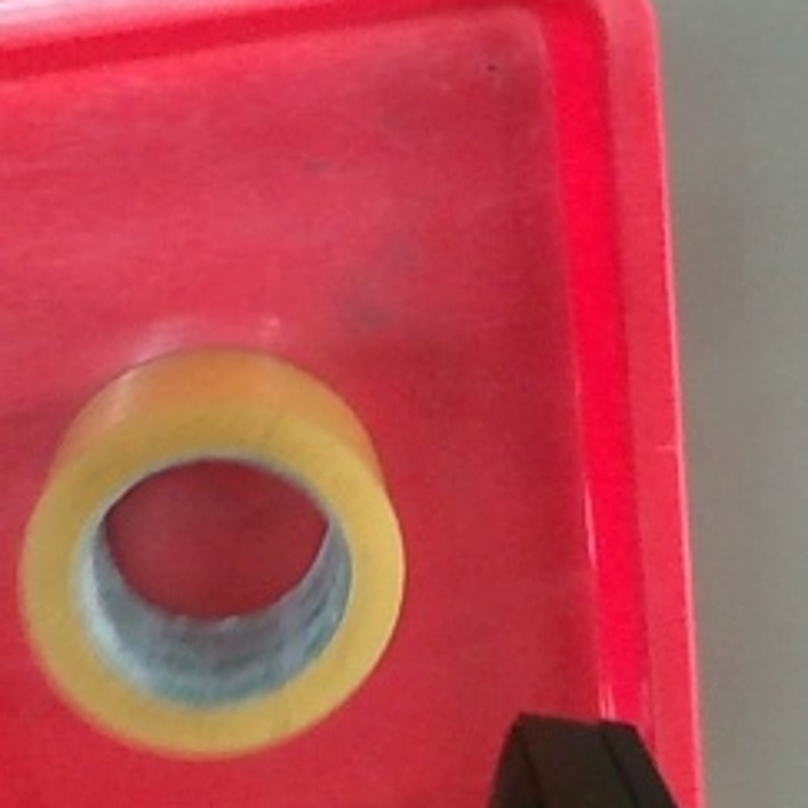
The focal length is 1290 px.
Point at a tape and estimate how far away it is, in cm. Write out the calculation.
Pixel: (184, 686)
Endpoints: (140, 747), (296, 369)
Apparent size = √((296 - 140)² + (747 - 369)²) = 409 px
Actual size ≈ 12.2 cm
Depth = focal length × actual size / apparent size = 1290 × 12.2 / 409 = 38.5 cm
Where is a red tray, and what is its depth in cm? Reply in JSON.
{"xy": [370, 164], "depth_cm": 38.4}
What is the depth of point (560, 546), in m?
0.424
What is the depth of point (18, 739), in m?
0.436
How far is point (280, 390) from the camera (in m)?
0.380
